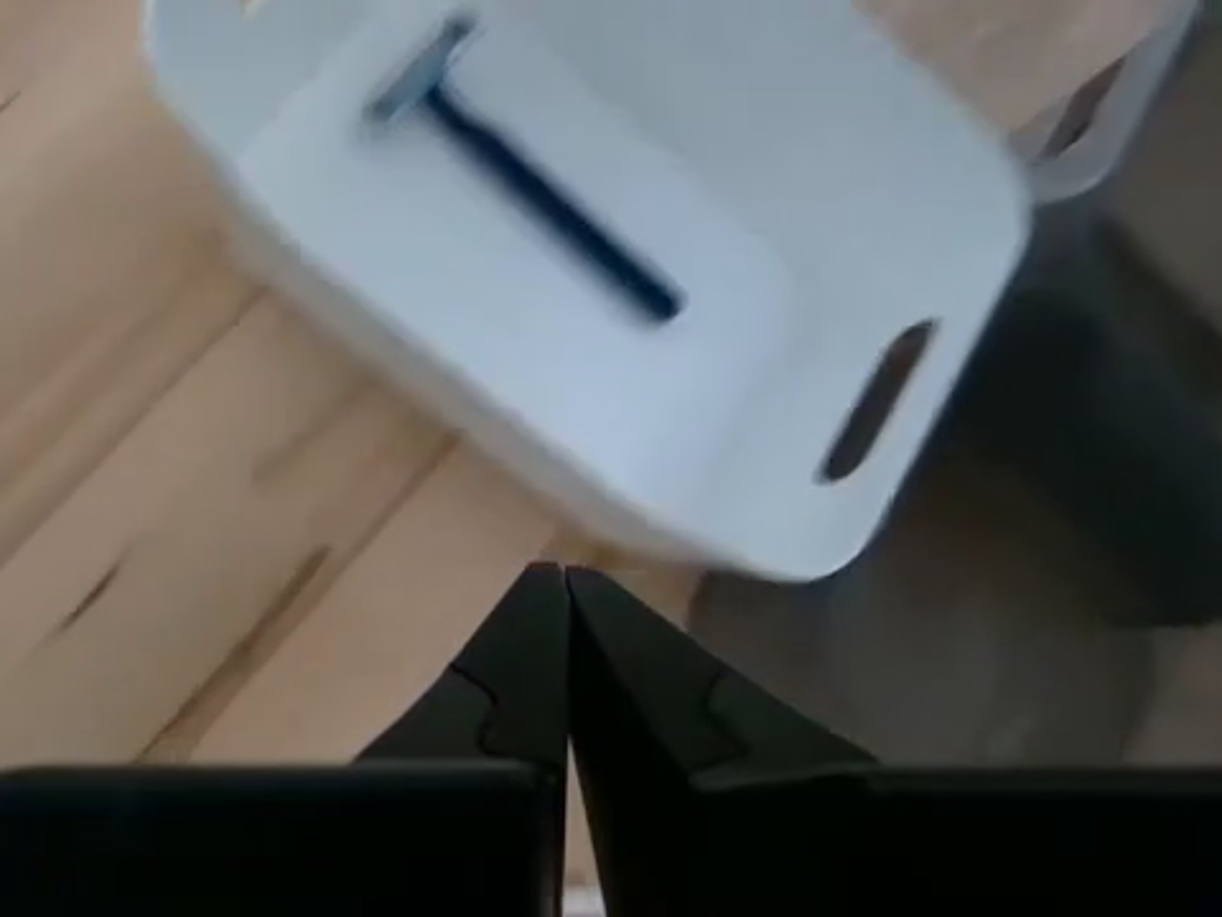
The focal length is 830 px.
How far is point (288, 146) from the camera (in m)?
0.245
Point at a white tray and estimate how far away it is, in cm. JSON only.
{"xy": [734, 123], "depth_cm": 25.6}
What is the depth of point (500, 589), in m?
0.248
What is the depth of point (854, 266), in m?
0.268
